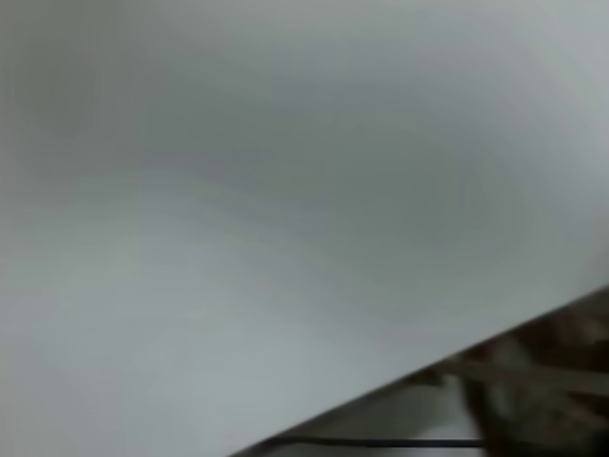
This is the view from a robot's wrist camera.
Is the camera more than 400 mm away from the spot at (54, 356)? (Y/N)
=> N
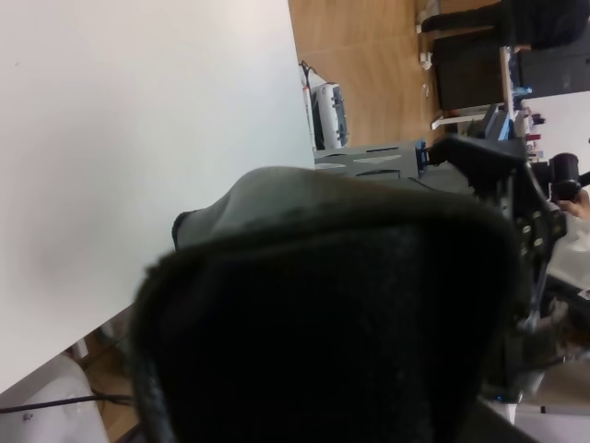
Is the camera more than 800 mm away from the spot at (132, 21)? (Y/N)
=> N
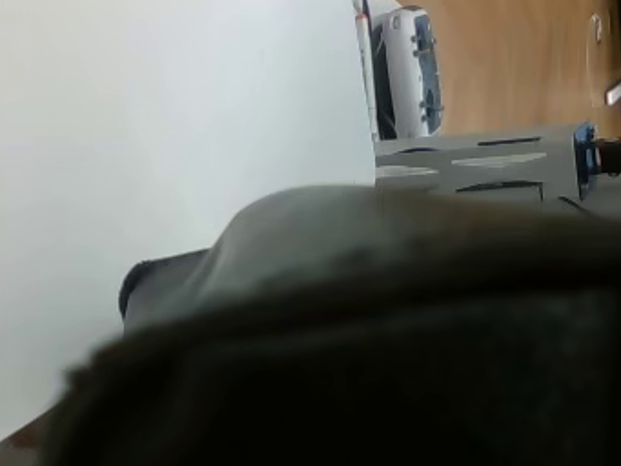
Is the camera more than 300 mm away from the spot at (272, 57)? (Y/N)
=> Y
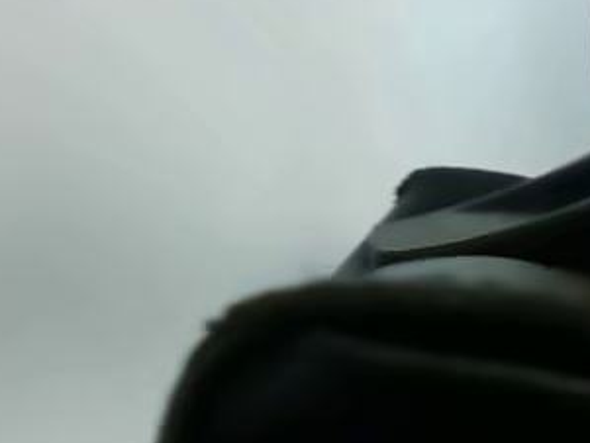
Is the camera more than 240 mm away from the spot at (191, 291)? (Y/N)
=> Y
